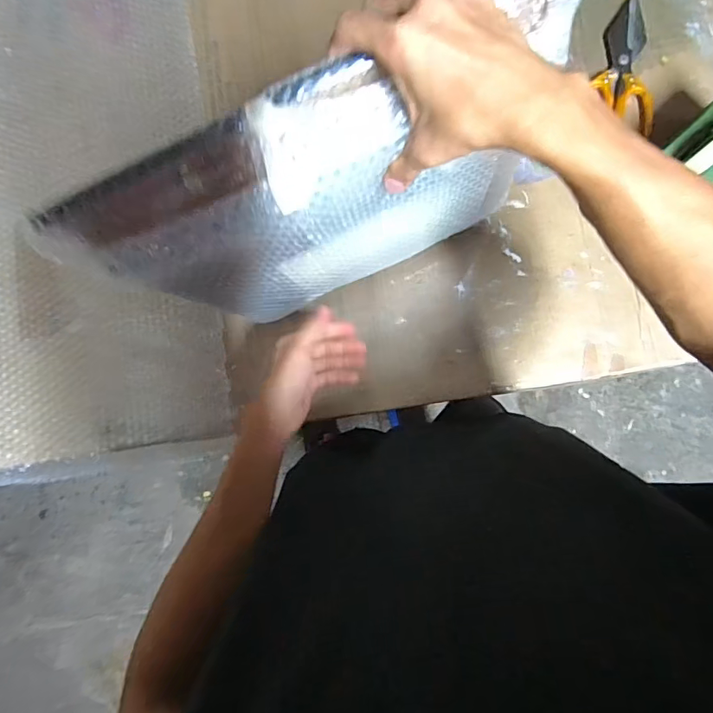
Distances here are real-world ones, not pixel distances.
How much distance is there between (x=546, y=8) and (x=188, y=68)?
572 millimetres

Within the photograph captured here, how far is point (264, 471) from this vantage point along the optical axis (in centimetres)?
43.9

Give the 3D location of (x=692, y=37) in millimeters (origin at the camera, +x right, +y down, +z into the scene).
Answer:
(455, -431, 595)

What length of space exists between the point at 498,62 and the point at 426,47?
3.9 centimetres

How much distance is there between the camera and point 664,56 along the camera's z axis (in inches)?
23.37

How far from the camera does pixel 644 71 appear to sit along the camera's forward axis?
1.950ft

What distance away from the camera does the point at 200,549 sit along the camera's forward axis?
0.41 meters

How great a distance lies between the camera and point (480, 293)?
0.60 metres

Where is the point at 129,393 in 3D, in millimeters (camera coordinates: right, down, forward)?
(-291, 46, 653)

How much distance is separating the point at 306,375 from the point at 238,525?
0.14 metres

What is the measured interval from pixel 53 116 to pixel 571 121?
0.75 metres

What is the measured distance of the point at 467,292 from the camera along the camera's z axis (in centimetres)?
60.3

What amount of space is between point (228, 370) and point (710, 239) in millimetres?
530

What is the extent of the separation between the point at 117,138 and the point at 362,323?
434 millimetres

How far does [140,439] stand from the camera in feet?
2.10

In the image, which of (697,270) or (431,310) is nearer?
(697,270)

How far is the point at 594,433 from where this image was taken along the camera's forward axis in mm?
1348

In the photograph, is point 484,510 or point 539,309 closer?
point 484,510

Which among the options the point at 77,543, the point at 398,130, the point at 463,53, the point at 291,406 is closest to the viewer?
the point at 463,53

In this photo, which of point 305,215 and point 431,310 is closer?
point 305,215

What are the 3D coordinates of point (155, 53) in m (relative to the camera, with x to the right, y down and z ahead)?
(-0.285, -0.435, 0.692)

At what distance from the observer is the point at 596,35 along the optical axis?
0.61 metres

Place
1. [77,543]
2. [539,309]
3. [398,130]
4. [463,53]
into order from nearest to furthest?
[463,53]
[398,130]
[539,309]
[77,543]
